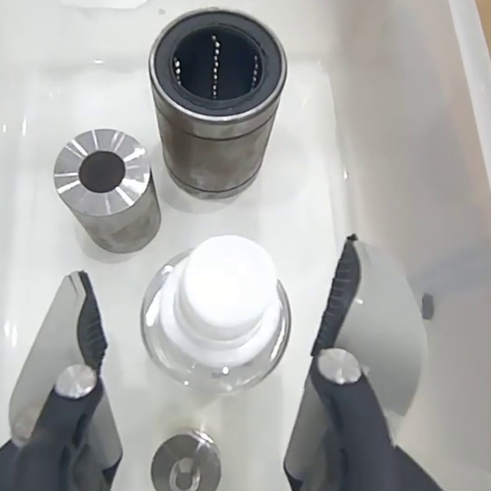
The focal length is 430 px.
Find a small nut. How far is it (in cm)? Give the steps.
Pixel: (184, 470)
Endpoints: (160, 448), (217, 488)
Apparent span = sqrt((217 - 160)^2 + (488 - 448)^2) = 70 px
Physical span: about 2.4 cm
Distance = focal length * physical span / apparent span = 430 * 2.4 / 70 = 14.7 cm
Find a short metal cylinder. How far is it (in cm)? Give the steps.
Pixel: (106, 190)
Endpoints: (75, 215), (150, 164)
Apparent span = sqrt((150 - 75)^2 + (215 - 164)^2) = 91 px
Physical span: about 3.5 cm
Distance = focal length * physical span / apparent span = 430 * 3.5 / 91 = 16.5 cm
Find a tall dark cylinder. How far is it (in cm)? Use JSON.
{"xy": [217, 106], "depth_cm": 15.1}
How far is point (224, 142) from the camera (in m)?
0.162
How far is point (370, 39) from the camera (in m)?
0.194
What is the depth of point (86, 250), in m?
0.209
